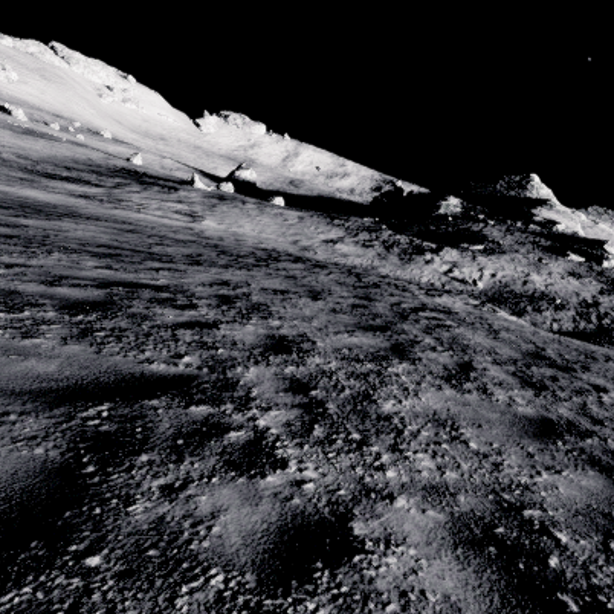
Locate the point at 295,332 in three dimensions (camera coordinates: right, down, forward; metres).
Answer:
(-0.11, 0.32, 7.07)

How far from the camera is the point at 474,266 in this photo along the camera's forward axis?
3235 centimetres

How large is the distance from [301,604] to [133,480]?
1096 mm

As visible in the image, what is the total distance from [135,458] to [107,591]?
102 cm

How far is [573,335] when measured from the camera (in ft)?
70.2

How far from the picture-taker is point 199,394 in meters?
3.90

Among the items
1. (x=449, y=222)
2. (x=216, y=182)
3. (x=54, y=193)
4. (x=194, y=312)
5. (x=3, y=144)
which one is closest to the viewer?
(x=194, y=312)

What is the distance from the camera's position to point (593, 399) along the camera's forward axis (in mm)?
7383

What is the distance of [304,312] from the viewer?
8849 millimetres

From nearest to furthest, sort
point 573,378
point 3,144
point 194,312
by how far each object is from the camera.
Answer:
point 194,312 < point 573,378 < point 3,144

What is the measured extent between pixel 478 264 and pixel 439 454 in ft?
104

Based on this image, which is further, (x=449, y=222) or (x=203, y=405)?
(x=449, y=222)

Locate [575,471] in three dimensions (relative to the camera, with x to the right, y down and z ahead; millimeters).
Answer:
(2325, 1410, 4083)

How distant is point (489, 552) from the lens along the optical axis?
2.51m

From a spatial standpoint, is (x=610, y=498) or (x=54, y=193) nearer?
(x=610, y=498)

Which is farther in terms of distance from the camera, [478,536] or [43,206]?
[43,206]

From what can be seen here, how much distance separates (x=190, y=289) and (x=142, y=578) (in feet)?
21.9

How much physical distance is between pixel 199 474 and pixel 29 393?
1266 millimetres

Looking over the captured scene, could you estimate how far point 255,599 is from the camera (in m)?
1.90

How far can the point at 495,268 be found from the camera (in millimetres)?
33171

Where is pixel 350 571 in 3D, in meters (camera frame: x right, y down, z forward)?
(0.20, 1.09, 2.15)

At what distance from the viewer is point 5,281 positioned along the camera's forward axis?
606 cm

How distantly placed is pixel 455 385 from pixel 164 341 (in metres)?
3.50
